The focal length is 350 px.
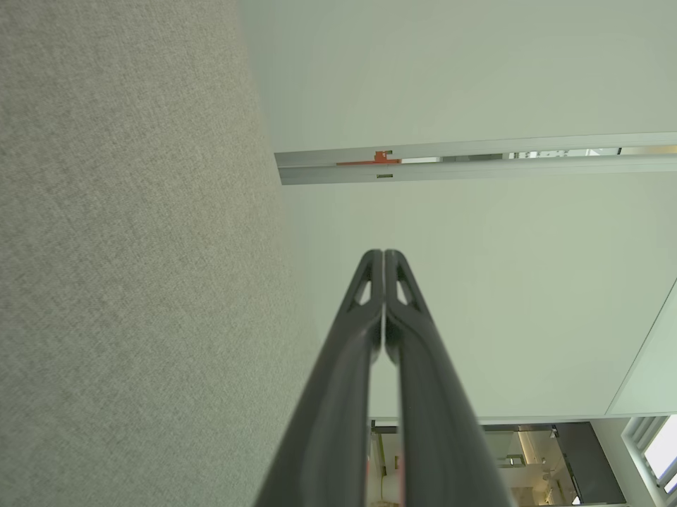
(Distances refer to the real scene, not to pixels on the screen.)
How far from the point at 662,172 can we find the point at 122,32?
3.019 ft

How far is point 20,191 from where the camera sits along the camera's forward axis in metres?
0.14

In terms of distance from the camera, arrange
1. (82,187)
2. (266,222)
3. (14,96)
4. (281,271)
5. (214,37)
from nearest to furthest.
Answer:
1. (14,96)
2. (82,187)
3. (214,37)
4. (266,222)
5. (281,271)

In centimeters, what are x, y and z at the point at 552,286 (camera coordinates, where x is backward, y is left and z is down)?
(-84.4, -55.9, 8.8)

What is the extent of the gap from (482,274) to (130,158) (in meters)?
0.82

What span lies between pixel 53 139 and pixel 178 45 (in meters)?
0.12

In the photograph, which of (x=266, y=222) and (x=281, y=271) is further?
(x=281, y=271)

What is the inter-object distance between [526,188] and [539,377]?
68.6cm

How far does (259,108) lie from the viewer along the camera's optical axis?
37.0 cm

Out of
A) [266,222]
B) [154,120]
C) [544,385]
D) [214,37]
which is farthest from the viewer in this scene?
[544,385]

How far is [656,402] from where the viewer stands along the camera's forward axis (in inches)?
40.37

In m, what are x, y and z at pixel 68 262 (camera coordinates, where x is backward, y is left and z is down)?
(-0.165, 0.122, 0.004)

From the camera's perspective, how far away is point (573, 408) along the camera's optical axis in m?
1.12

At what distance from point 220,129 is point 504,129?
580 mm

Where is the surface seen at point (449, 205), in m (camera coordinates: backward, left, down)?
(-0.759, -0.254, -0.111)

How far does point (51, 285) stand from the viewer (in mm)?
158

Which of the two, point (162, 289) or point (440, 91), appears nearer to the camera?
point (162, 289)

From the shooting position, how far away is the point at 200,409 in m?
0.26

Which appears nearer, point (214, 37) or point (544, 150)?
point (214, 37)

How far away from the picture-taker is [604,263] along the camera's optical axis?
78.1 centimetres

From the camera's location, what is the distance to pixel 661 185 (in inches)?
25.72

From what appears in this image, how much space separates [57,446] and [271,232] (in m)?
0.26

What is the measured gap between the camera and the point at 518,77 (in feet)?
1.94
